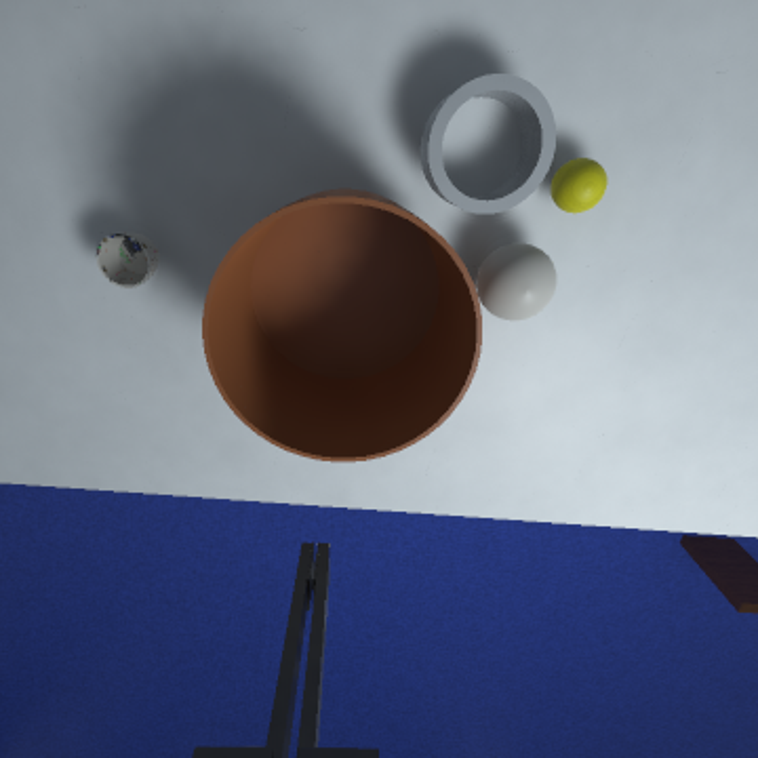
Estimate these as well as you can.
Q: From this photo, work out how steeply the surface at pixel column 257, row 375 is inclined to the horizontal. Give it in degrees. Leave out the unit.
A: 89
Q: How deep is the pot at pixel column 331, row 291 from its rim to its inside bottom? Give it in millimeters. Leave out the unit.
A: 140
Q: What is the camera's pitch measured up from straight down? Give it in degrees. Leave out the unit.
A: 24
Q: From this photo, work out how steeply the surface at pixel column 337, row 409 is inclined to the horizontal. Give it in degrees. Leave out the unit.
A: 89
